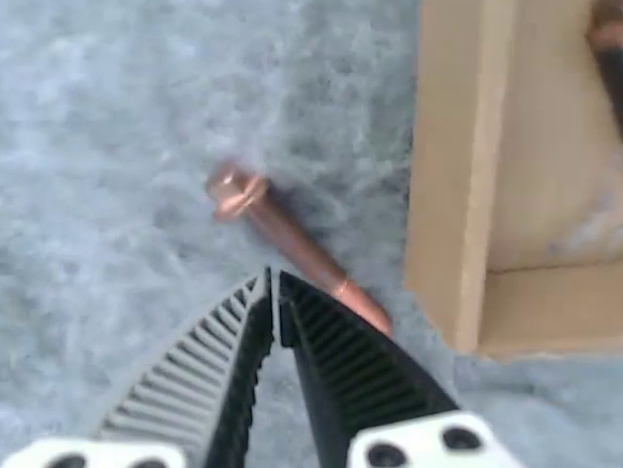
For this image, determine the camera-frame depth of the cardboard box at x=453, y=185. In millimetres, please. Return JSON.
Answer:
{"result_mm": 113}
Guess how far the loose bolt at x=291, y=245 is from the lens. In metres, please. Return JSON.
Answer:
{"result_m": 0.140}
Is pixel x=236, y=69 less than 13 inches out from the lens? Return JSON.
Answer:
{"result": true}
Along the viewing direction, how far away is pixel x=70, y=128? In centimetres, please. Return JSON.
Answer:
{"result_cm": 13.3}
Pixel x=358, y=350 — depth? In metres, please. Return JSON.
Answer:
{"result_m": 0.097}
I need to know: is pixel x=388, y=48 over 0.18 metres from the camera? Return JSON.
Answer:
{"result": false}
